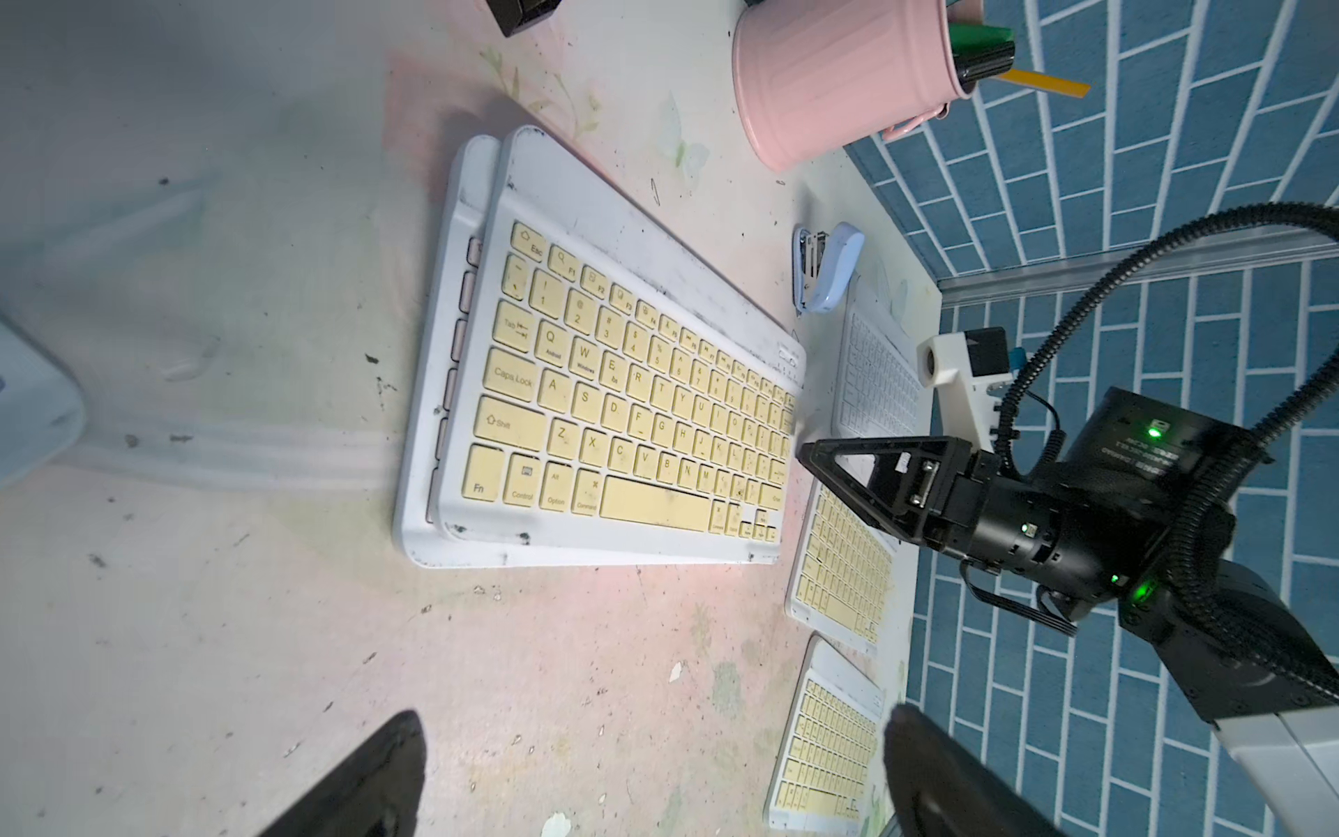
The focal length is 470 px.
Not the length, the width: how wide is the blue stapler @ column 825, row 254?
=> about 4.3 centimetres
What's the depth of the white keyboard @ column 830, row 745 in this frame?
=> about 45.9 centimetres
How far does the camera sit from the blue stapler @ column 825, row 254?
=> about 34.3 centimetres
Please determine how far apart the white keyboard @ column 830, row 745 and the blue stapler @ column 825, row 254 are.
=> about 42.5 centimetres
